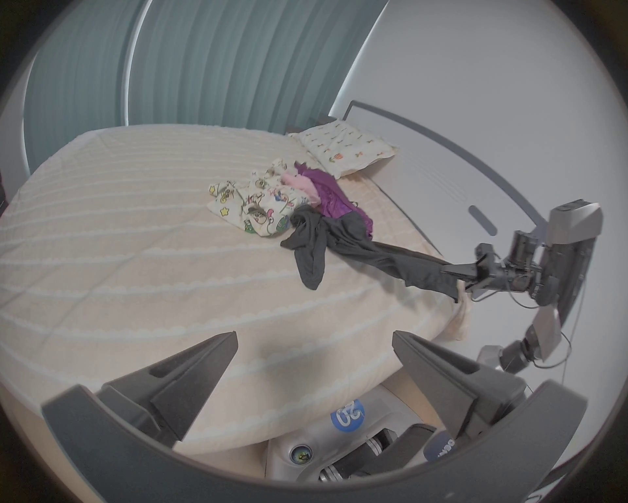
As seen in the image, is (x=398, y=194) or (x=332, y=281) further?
(x=398, y=194)

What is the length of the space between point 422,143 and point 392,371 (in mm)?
973

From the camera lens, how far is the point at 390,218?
2.373ft

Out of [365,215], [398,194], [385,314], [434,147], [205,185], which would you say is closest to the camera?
[385,314]

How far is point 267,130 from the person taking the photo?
1323mm

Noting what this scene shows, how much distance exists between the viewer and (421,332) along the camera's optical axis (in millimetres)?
367

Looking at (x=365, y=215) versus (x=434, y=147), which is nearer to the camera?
(x=365, y=215)

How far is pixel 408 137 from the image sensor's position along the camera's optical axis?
0.740m

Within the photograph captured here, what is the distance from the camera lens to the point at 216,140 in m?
0.695

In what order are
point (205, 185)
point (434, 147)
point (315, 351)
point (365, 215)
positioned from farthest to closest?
1. point (434, 147)
2. point (365, 215)
3. point (205, 185)
4. point (315, 351)

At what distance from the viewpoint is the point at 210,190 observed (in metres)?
0.402

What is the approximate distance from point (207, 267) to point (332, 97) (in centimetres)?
178.9

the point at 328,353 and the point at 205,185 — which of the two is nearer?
the point at 328,353

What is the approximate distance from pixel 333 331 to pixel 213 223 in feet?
1.145

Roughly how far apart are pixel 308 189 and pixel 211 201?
0.259 metres

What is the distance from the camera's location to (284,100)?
116.6 centimetres

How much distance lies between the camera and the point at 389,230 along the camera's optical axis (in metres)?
0.644

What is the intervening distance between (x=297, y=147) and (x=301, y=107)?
71.3 centimetres

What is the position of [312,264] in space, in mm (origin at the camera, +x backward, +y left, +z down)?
(-352, 2, 26)

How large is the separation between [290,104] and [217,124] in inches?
26.00

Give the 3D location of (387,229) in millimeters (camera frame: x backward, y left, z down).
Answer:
(-646, -297, -89)

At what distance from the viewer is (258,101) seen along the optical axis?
109.2 centimetres

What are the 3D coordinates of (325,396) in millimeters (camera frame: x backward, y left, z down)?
(-217, -19, 228)
